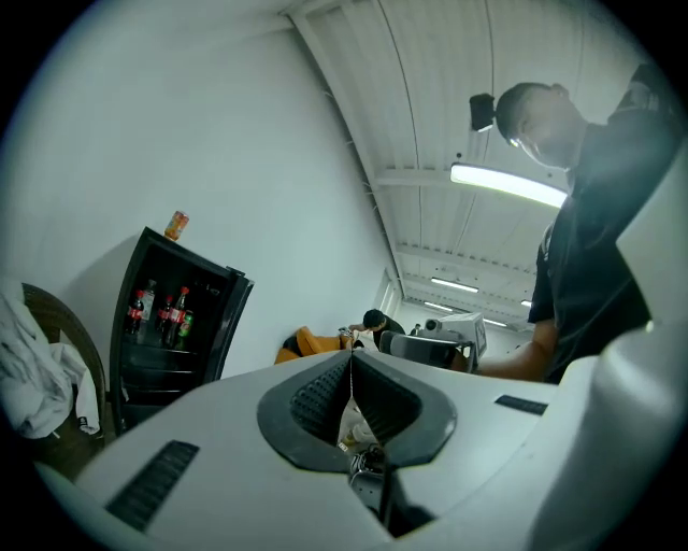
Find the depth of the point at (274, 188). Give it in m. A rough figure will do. 0.99 metres
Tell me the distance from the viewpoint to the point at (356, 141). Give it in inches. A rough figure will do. 56 inches
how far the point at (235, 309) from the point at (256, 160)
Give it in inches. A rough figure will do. 35 inches
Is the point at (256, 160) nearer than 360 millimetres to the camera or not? no
